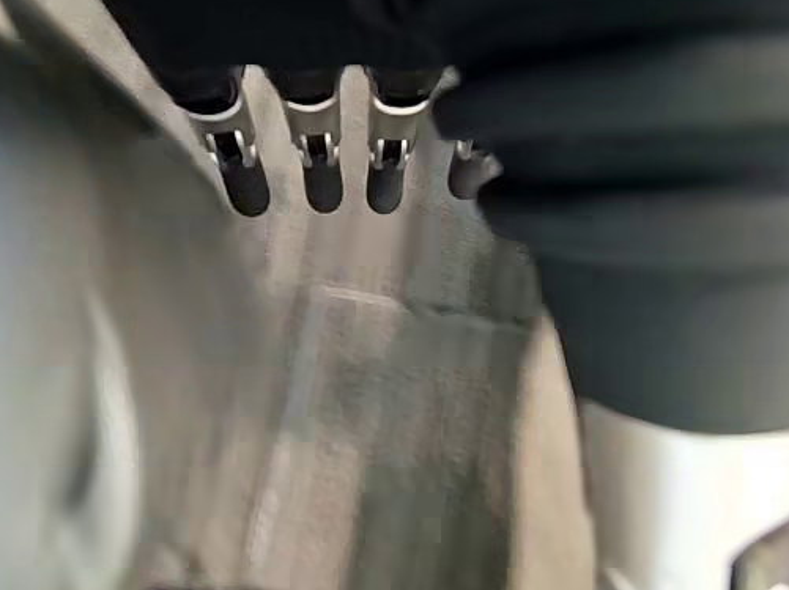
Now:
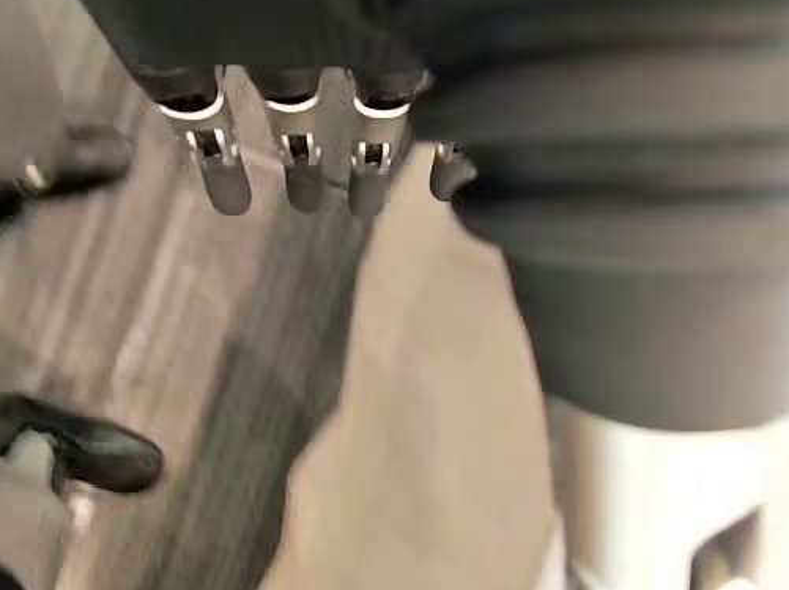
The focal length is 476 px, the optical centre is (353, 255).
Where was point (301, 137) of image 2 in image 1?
on the gripper
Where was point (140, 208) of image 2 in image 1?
[261, 367]
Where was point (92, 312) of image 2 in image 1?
[225, 486]
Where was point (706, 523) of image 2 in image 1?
on the gripper
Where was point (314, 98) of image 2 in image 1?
on the gripper
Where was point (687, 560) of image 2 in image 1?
on the gripper
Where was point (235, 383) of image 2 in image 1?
[382, 548]
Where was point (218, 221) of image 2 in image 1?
[339, 366]
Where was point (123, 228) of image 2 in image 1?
[247, 391]
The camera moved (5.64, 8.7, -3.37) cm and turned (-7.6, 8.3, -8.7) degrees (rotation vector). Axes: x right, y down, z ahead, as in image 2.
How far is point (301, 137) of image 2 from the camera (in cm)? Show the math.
In image 1: it moves with the camera, so can't triangulate
Estimated depth ~ 15.6 cm
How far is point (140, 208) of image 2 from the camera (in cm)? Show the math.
In image 1: (261, 367)
Lens distortion: small
With the camera's turn undone = (261, 367) rotated by (7.6, -8.3, 8.7) degrees = (178, 285)
Shift in y = 285 - 208 = 77 px
Pixels from centre = 285 - 255 = 30 px
Depth = (focal length * move down - pixels from centre * move ahead) / shift = (476 * 8.7 - 30 * (-3.37)) / 77 = (4141.2 - (-101.1)) / 77 = 4242.3 / 77 = 55.1 cm
